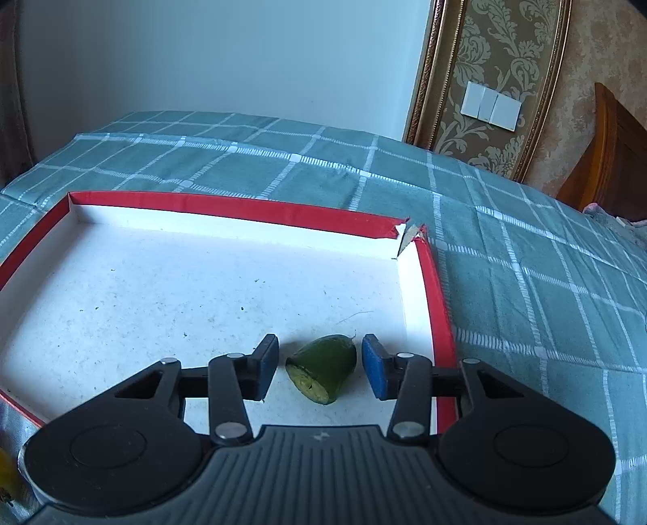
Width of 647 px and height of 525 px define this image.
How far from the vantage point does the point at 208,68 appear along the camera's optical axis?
23.33 inches

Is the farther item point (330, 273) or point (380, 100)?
point (380, 100)

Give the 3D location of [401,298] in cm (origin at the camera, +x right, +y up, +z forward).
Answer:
(5.7, -2.1, 20.9)

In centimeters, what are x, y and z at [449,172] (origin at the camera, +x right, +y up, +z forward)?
(19.5, 14.7, 41.5)

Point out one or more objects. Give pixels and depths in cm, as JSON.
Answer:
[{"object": "red tray", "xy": [438, 299], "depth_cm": 17.2}]

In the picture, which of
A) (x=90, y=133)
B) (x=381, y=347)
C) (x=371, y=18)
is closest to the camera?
(x=381, y=347)

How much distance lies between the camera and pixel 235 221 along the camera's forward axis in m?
0.227

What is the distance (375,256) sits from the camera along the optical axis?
0.771ft

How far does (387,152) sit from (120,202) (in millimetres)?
367

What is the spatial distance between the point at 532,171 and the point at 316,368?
3.225 feet

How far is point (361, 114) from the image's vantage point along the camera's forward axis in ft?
2.281

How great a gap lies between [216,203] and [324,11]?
0.622 m

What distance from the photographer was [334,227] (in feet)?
0.748

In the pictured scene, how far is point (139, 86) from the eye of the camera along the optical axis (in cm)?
59.4

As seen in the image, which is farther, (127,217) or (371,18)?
(371,18)

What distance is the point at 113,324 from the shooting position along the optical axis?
0.161 m

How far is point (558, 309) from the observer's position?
22.5cm

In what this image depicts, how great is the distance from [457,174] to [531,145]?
0.494 metres
